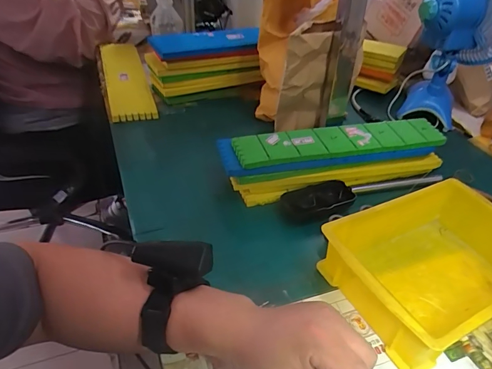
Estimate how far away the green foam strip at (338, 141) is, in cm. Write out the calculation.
Opposite edges: (235, 153), (437, 130)
Actual span ≈ 31.8 cm
Span in pixels = √((437 − 235)² + (153 − 130)²) = 203 px
Focal length ≈ 370 px
Depth = focal length × actual span ÷ span in pixels = 370 × 31.8 ÷ 203 = 58.0 cm
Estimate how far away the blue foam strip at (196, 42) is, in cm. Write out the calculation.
Opposite edges: (151, 48), (258, 38)
Actual span ≈ 21.1 cm
Span in pixels = √((258 − 151)² + (48 − 38)²) = 107 px
Depth = focal length × actual span ÷ span in pixels = 370 × 21.1 ÷ 107 = 73.0 cm
